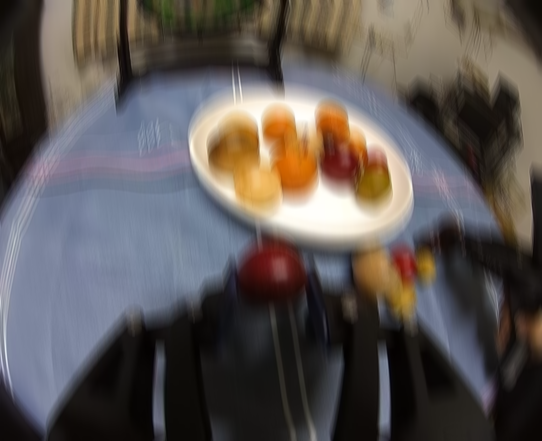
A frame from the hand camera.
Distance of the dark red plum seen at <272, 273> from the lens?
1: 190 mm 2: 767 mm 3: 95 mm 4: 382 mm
3
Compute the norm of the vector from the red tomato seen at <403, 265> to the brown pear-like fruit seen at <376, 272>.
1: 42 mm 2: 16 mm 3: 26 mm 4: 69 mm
1
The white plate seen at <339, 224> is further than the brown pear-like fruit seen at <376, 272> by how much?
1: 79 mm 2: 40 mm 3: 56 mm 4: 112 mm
3
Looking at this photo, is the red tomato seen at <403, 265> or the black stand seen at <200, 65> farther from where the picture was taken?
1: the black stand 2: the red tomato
1
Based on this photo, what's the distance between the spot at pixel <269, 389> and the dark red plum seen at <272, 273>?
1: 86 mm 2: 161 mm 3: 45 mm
1
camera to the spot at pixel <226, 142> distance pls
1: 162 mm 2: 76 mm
1
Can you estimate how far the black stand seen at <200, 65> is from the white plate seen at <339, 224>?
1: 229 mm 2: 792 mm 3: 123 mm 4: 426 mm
4
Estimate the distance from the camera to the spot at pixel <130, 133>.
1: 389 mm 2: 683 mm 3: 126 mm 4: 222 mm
4
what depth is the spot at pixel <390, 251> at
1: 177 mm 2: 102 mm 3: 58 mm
1
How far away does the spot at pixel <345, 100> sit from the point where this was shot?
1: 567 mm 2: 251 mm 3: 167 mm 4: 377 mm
4
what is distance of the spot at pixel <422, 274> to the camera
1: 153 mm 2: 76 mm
1
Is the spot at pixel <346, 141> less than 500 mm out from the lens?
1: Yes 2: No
1
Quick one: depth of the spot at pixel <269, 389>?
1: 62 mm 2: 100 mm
2
